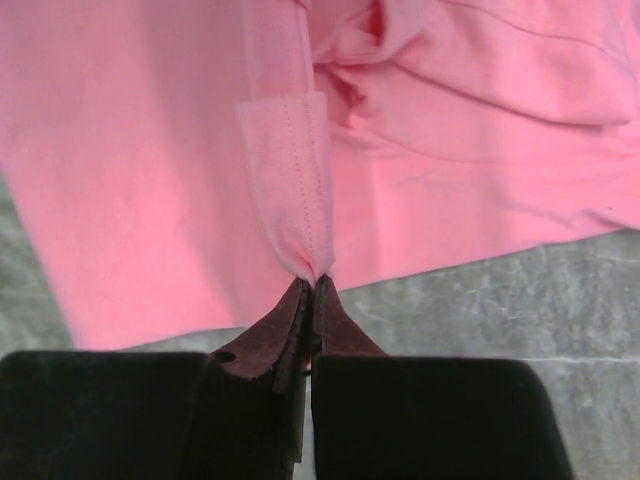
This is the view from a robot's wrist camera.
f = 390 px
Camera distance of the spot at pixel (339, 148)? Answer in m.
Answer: 0.221 m.
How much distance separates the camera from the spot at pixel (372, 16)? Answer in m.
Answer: 0.191 m.
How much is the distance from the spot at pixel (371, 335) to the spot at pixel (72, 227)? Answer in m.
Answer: 0.184 m.
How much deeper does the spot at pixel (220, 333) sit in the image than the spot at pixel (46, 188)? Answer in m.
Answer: 0.036 m.
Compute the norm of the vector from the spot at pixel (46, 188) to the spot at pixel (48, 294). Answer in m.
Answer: 0.061 m.
